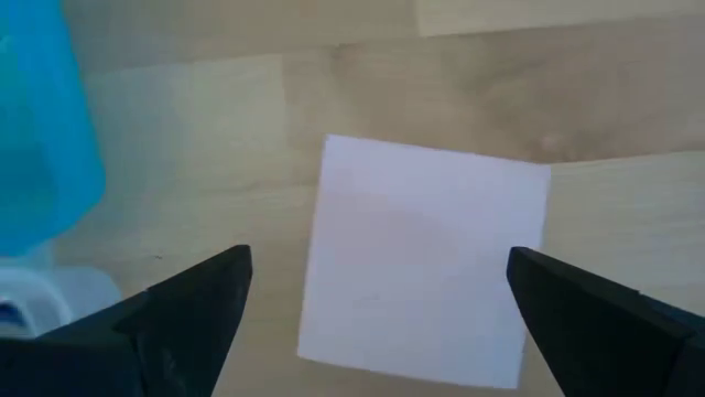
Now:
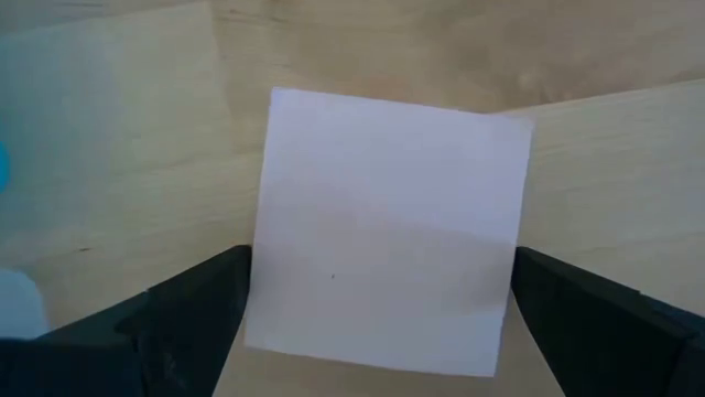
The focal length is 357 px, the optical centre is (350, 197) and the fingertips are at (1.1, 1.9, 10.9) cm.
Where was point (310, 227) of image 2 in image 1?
[356, 253]
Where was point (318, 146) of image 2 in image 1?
[365, 185]
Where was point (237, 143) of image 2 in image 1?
[294, 174]
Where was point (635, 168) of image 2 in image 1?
[640, 222]
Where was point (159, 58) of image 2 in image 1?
[233, 100]
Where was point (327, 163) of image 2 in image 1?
[372, 200]
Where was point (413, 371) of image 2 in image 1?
[437, 382]
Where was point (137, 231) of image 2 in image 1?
[204, 244]
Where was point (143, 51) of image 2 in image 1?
[220, 92]
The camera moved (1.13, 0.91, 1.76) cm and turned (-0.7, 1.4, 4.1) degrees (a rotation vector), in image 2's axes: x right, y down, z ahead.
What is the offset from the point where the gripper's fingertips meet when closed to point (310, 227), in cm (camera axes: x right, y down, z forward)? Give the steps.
Same point in image 1: (356, 253)
Lens distortion: small
Without the rotation = (356, 253) rotated by (0.7, -1.4, -4.1) degrees = (351, 248)
Shift in x = 351 − 310 = 41 px
Pixels from centre = 351 − 350 = 1 px
Depth = (focal length × move right − pixels from centre × move ahead) ÷ shift = (357 × 1.13 − 1 × 1.76) ÷ 41 = (403.41 − 1.76) ÷ 41 = 401.65 ÷ 41 = 9.8 cm
Right of the camera = (x − centre x) × depth ÷ focal length = (310 − 350) × 9.8 ÷ 357 = -1.1 cm
Down from the camera = (y − centre y) × depth ÷ focal length = (227 − 197) × 9.8 ÷ 357 = 0.8 cm
From the fingertips = (right, down, depth) − fingertips = (-1.1, 0.8, 9.8) − (1.1, 1.9, 10.9) = (-2.2, -1.1, -1.1) cm
Between the fingers? maybe
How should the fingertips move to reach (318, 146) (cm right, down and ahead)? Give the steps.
Same point in image 1: (365, 185)
Lens distortion: small
Without the rotation = (365, 185) rotated by (0.7, -1.4, -4.1) degrees = (355, 180)
Shift in x = 355 − 318 = 37 px
Pixels from centre = 355 − 350 = 5 px
Depth = (focal length × move right − pixels from centre × move ahead) ÷ shift = (357 × 1.13 − 5 × 1.76) ÷ 37 = (403.41 − 8.8) ÷ 37 = 394.61 ÷ 37 = 10.7 cm
Right of the camera = (x − centre x) × depth ÷ focal length = (318 − 350) × 10.7 ÷ 357 = -1.0 cm
Down from the camera = (y − centre y) × depth ÷ focal length = (146 − 197) × 10.7 ÷ 357 = -1.5 cm
From the fingertips = (right, down, depth) − fingertips = (-1.0, -1.5, 10.7) − (1.1, 1.9, 10.9) = (-2.1, -3.4, -0.2) cm
Between the fingers? no
